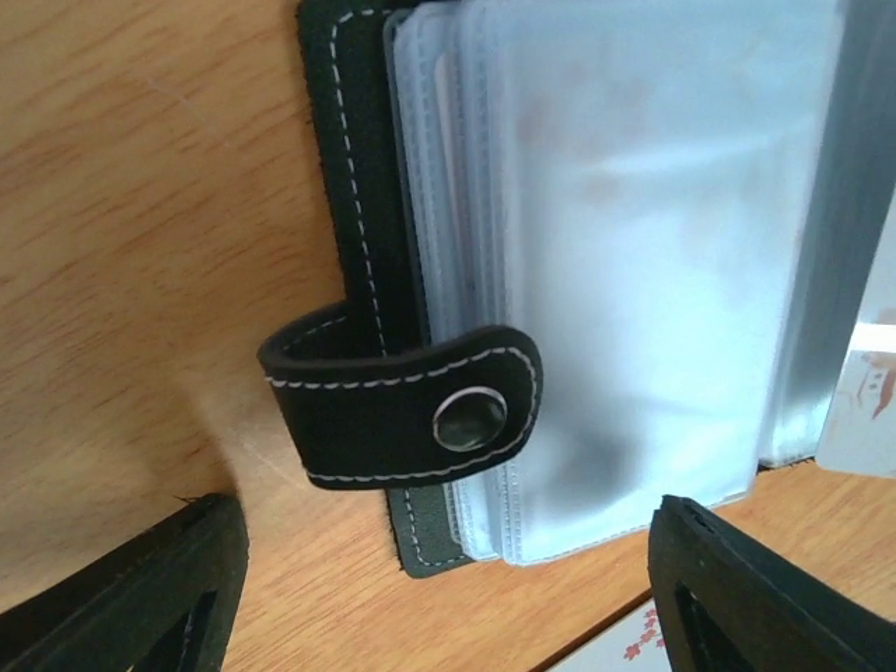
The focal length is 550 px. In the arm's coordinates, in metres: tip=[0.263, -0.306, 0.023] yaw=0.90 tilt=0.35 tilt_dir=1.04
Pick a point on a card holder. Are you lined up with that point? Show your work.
Card holder: at (620, 206)
Going straight down, the gripper lands at: (436, 504)
Error right in the image ≈ 0.025 m
Error up in the image ≈ 0.054 m
Image right, in the arm's axes = (cos(yaw), sin(yaw)) = (cos(0.90), sin(0.90)) = (0.622, 0.783)
Image up, in the arm's axes = (-sin(yaw), cos(yaw)) = (-0.783, 0.622)
Move = error right · image right + error up · image up = 0.025 · (0.622, 0.783) + 0.054 · (-0.783, 0.622) = (-0.027, 0.053) m
Goal = tip + move = (0.263, -0.306) + (-0.027, 0.053) = (0.236, -0.253) m
Distance to move = √((-0.027)² + 0.053²) = 0.059 m
Lined up (within 0.02 m)? 0.059 ≥ 0.02, so no
